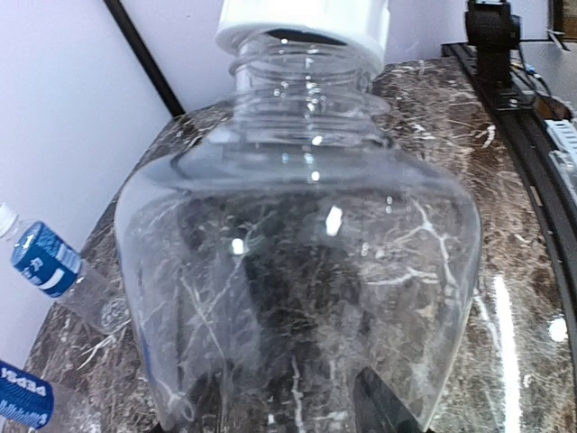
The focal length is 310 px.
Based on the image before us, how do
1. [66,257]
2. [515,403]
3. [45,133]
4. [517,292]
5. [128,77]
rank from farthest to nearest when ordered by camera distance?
[128,77], [45,133], [66,257], [517,292], [515,403]

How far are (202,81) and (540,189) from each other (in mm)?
787

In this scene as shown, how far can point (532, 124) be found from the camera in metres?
0.316

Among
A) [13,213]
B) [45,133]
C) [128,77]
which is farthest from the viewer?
[128,77]

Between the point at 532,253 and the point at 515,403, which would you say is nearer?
the point at 515,403

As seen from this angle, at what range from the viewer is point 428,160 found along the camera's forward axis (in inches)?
13.70

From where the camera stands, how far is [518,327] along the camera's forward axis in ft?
0.621

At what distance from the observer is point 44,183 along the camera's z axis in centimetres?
47.3

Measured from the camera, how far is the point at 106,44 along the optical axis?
605mm

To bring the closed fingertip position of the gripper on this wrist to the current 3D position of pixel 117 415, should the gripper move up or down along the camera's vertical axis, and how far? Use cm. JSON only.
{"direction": "down", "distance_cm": 16.3}

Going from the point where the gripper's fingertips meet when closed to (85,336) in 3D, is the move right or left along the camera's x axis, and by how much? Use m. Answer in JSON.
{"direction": "left", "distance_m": 0.279}

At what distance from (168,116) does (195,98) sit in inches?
3.69

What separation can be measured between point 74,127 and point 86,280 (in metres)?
0.415

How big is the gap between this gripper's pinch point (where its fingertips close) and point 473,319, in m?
0.199

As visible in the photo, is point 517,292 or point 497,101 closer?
point 517,292

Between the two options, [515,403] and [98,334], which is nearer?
[515,403]

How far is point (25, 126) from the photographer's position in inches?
16.95

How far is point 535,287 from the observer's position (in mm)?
202

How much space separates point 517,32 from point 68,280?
653 millimetres

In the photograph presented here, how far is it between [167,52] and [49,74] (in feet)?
1.088

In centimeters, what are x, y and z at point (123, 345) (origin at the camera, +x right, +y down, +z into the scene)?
(-19.3, 15.7, 32.2)

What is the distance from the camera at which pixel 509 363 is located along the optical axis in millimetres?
175

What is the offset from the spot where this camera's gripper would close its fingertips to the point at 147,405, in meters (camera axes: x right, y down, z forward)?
(-0.141, 0.141, 0.167)

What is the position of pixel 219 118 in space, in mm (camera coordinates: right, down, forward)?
(-135, -216, 648)

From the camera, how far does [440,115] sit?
1.293 feet

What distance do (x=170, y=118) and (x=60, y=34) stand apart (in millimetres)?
407

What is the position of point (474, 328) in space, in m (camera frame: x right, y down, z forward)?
(0.157, 0.091, 0.206)
